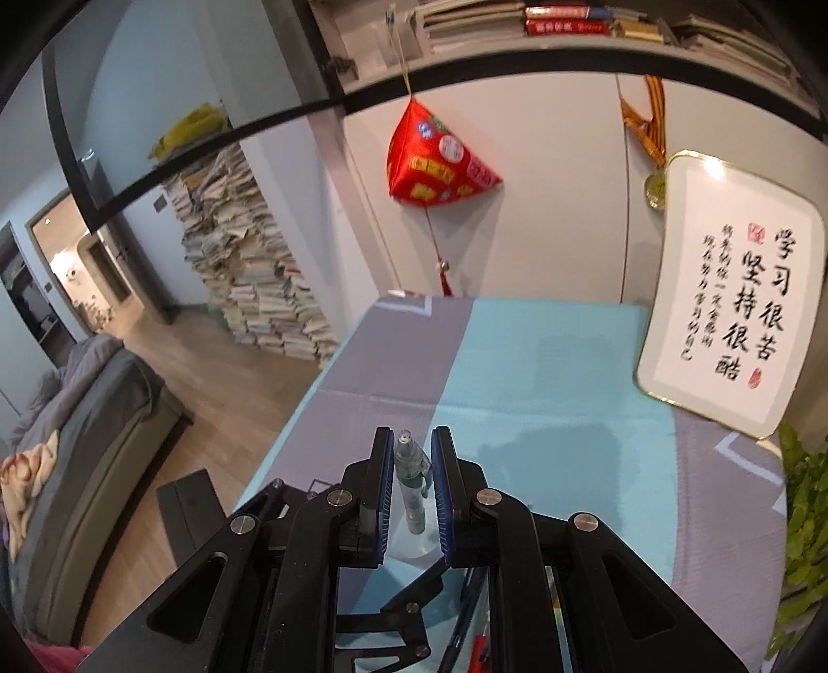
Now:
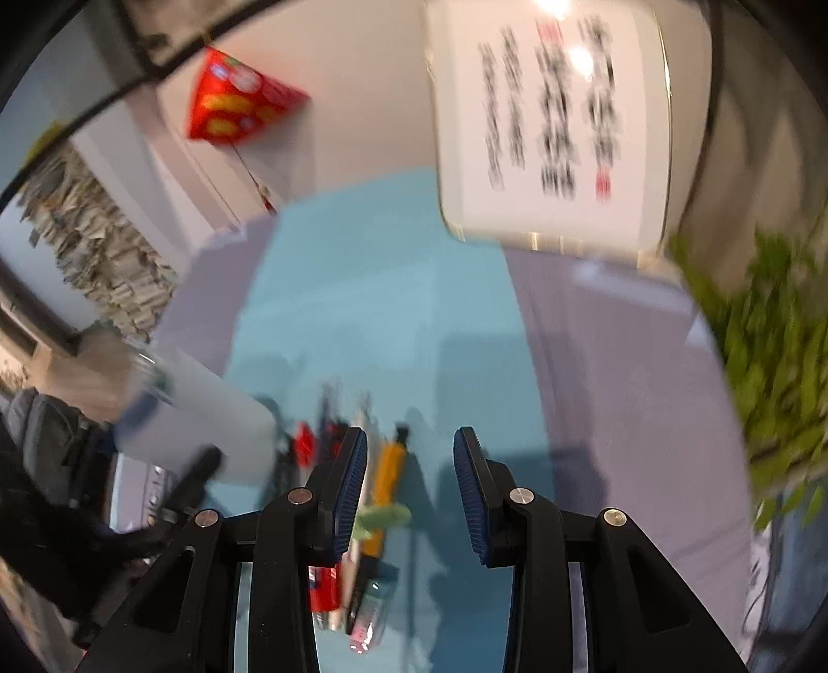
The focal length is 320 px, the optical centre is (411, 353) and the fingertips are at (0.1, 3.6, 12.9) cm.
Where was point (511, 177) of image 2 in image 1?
[696, 359]
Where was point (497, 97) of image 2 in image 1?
[706, 287]
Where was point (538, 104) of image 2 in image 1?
[733, 302]
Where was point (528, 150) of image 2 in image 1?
[715, 340]
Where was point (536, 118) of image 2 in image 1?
[729, 315]
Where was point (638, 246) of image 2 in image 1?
[761, 434]
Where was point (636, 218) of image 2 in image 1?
[766, 411]
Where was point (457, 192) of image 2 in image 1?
[655, 359]
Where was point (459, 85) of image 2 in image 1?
[682, 265]
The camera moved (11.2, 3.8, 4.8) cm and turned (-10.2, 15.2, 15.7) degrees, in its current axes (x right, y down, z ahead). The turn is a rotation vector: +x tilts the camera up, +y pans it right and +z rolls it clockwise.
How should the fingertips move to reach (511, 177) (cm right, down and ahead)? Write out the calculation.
In image 1: (696, 359)
Lens distortion: too large to triangulate
Estimated depth ≈ 21.4 cm
Right of the camera ≈ 7.8 cm
Down from the camera ≈ -13.8 cm
From the fingertips = (right, down, depth) − fingertips = (7.8, -13.8, 21.4) − (0.1, 3.6, 12.9) = (7.7, -17.4, 8.5) cm
Would closing now pinch that exact spot? no
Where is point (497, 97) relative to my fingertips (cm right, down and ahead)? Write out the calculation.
In image 1: (706, 287)
Lens distortion: too large to triangulate
Estimated depth ≈ 17.8 cm
Right of the camera ≈ 6.5 cm
Down from the camera ≈ -19.4 cm
From the fingertips = (right, down, depth) − fingertips = (6.5, -19.4, 17.8) − (0.1, 3.6, 12.9) = (6.4, -23.0, 4.9) cm
Would closing now pinch that exact spot? no
